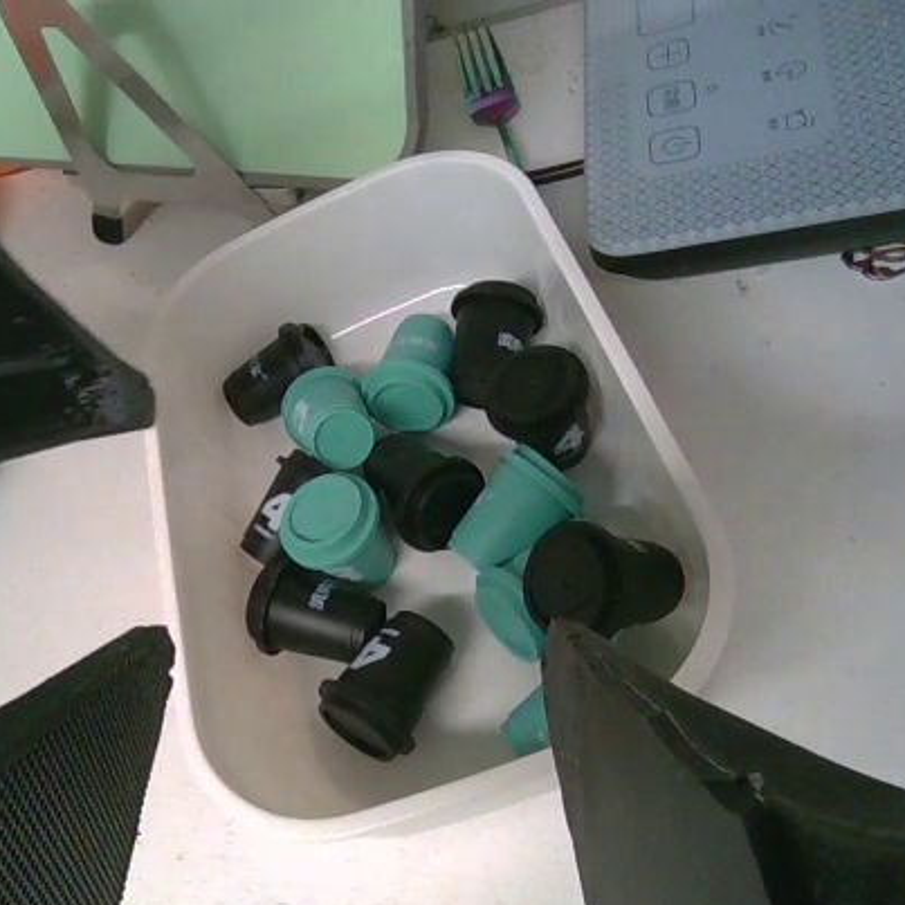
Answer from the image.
can u tell if the fork at [492, 102] is left or right of gripper
Reply in plain English. Answer: Right!
Give the along-axis distance from the fingertip plane to the fork at [492, 102]. In cm, please. Reply in plain English. Answer: 35.2cm ahead.
